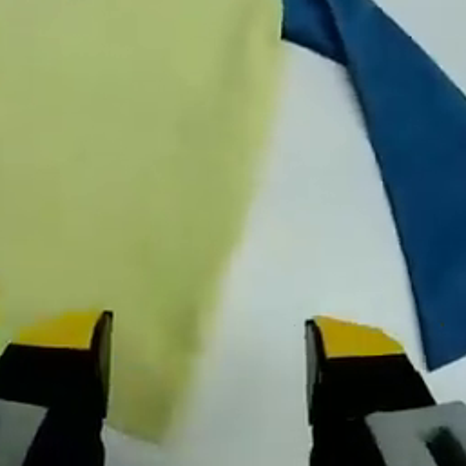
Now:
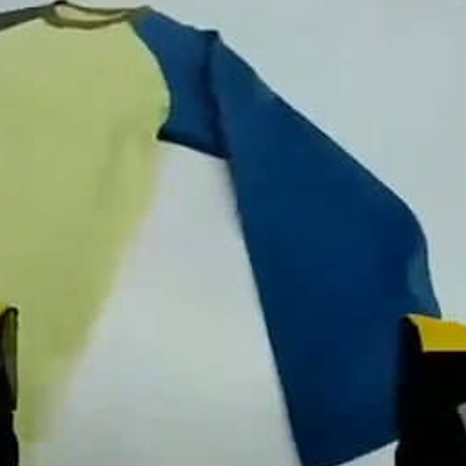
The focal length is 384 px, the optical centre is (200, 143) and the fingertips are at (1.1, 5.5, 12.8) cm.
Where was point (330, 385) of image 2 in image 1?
[450, 288]
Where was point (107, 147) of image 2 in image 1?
[222, 43]
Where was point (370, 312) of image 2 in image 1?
out of view
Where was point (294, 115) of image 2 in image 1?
[393, 26]
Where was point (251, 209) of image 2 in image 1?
[375, 116]
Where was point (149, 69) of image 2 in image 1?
out of view
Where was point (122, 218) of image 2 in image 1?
[256, 119]
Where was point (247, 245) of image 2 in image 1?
[376, 153]
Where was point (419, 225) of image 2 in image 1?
out of view
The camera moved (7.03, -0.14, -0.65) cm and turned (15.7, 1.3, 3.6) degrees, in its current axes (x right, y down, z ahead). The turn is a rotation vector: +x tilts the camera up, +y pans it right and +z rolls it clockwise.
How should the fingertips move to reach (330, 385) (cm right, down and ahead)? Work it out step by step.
Same point in image 1: (450, 288)
Lens distortion: too large to triangulate
Estimated depth ≈ 13.9 cm
Right of the camera ≈ 5.8 cm
Down from the camera ≈ 10.8 cm
From the fingertips = (right, down, depth) - fingertips = (5.8, 10.8, 13.9) - (1.1, 5.5, 12.8) = (4.7, 5.3, 1.1) cm
Would the fingertips close on that exact spot? no
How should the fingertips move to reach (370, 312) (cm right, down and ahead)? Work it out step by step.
Same point in image 1: out of view, so can't triangulate
Estimated depth ≈ 16.4 cm
Right of the camera ≈ 8.4 cm
Down from the camera ≈ 8.4 cm
From the fingertips = (right, down, depth) - fingertips = (8.4, 8.4, 16.4) - (1.1, 5.5, 12.8) = (7.3, 2.9, 3.6) cm
Would the fingertips close on that exact spot? no
